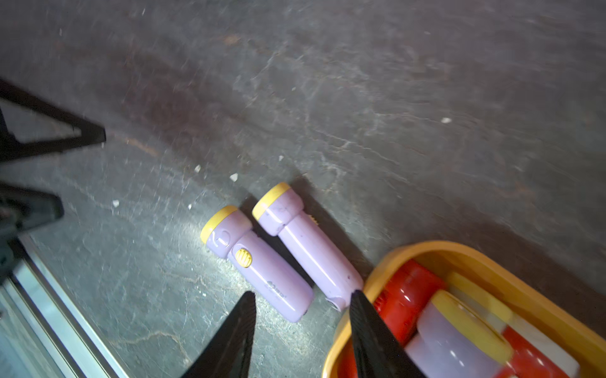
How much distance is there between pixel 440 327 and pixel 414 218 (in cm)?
10.1

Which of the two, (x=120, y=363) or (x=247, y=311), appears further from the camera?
(x=120, y=363)

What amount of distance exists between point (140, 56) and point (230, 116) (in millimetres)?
160

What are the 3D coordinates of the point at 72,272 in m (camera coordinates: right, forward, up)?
(-0.284, 0.265, -0.102)

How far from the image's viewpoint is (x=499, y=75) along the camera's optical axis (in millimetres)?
224

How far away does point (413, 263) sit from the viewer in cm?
17.7

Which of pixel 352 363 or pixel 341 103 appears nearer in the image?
pixel 352 363

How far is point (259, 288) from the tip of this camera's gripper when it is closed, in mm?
114

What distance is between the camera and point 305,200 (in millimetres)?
236

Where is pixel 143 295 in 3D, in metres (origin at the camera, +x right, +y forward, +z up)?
(-0.183, 0.249, -0.121)

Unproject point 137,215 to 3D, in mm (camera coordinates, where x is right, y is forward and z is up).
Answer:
(-201, 263, -35)

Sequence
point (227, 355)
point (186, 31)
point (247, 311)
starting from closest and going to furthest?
point (227, 355), point (247, 311), point (186, 31)

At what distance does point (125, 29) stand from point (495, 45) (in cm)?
46.6

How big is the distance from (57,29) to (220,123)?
30.7 centimetres

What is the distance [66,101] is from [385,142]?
1.418ft

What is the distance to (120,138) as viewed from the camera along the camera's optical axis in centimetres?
27.9

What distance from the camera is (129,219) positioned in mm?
263

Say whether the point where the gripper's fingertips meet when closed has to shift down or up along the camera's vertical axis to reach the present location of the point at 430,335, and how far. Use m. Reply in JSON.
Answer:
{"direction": "down", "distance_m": 0.044}

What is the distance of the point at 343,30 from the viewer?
254 millimetres

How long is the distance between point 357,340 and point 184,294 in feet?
0.752

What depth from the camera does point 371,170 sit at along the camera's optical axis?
0.757ft

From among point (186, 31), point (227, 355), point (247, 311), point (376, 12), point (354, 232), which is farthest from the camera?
point (186, 31)

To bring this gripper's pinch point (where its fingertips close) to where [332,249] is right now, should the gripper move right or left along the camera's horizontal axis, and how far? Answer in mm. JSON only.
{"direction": "right", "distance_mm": 30}

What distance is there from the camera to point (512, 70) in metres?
0.223

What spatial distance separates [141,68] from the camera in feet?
0.942

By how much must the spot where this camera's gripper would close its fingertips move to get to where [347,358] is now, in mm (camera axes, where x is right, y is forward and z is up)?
(37, 73, -77)

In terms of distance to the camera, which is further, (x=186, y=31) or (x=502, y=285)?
(x=186, y=31)
